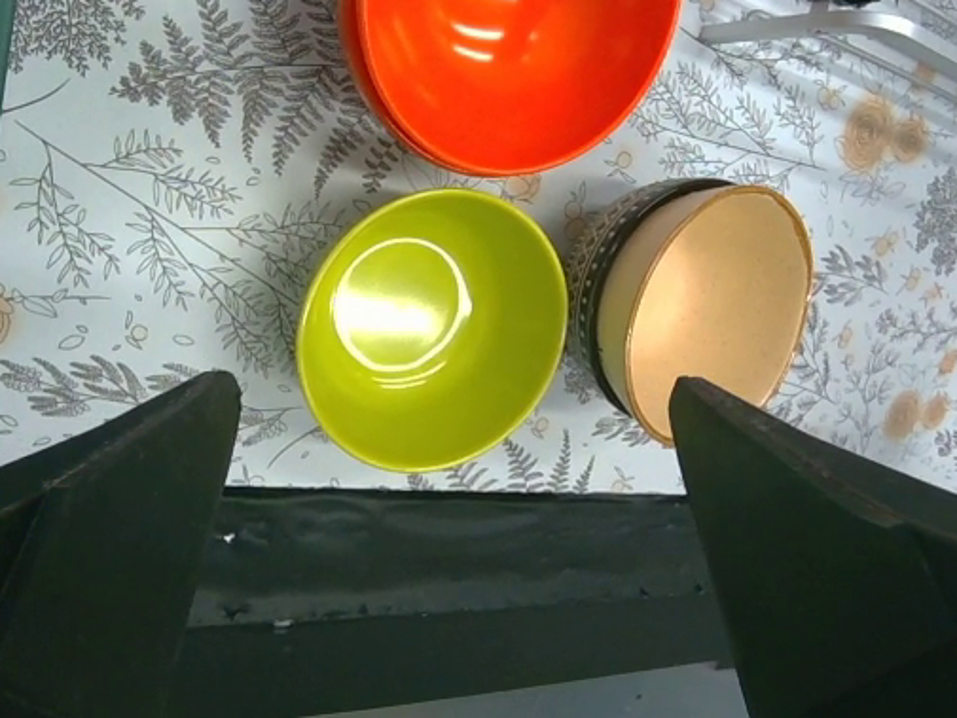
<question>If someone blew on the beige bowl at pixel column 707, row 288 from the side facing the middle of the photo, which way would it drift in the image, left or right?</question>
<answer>right</answer>
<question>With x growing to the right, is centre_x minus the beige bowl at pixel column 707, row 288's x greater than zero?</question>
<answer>no</answer>
